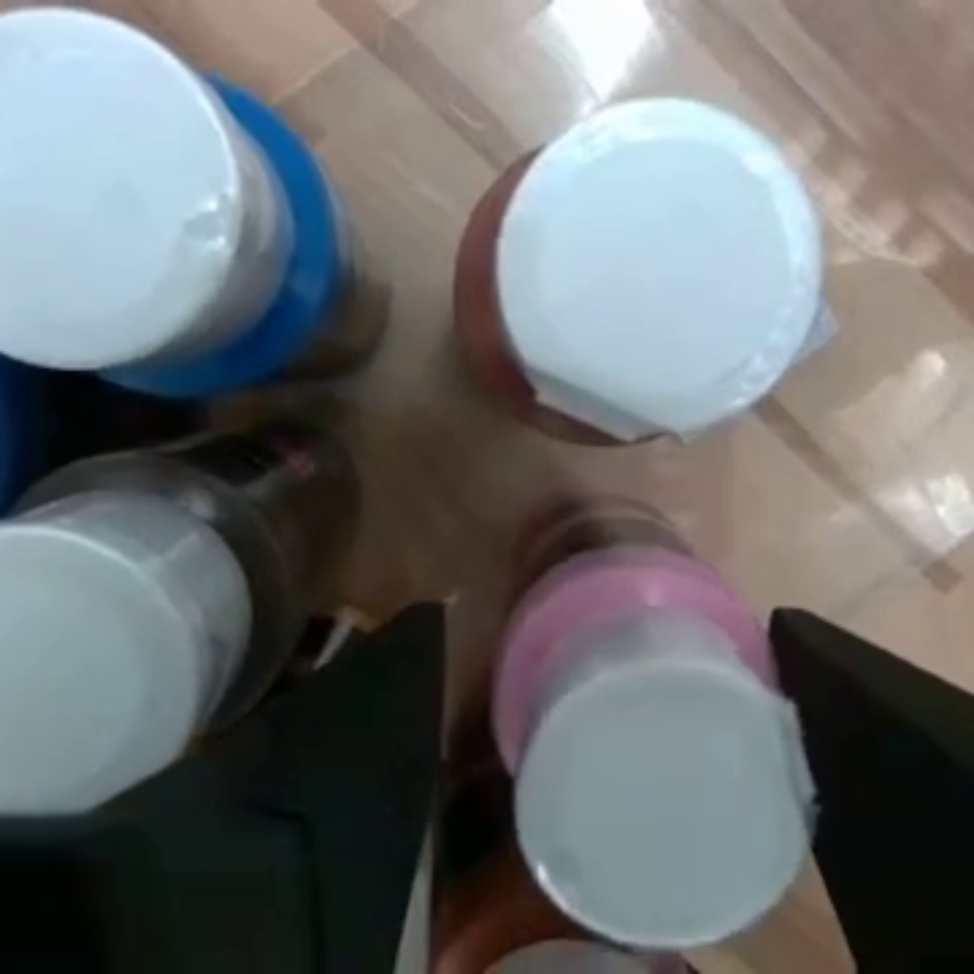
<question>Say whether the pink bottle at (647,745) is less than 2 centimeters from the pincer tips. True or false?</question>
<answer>False.</answer>
